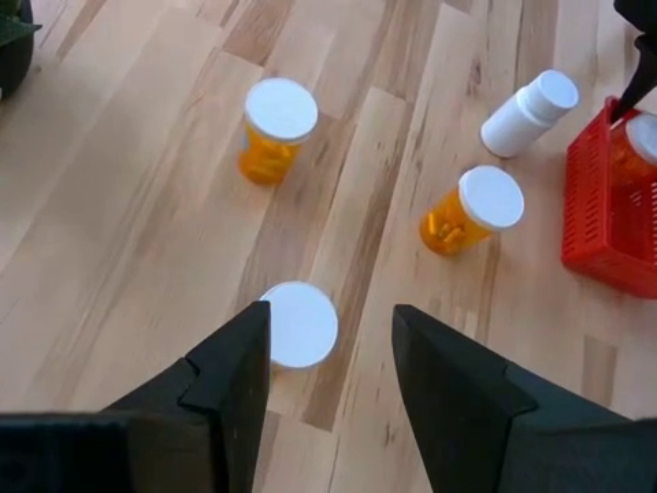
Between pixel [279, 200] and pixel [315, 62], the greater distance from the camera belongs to pixel [315, 62].
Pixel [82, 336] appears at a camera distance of 0.252 m.
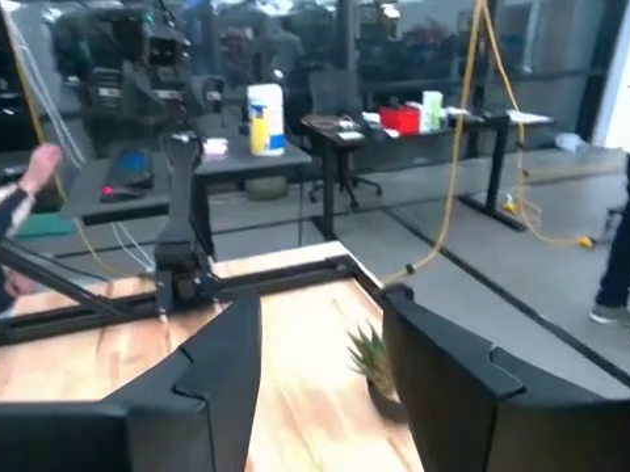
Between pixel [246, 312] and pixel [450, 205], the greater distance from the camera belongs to pixel [450, 205].
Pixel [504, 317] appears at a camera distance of 2.269 m.
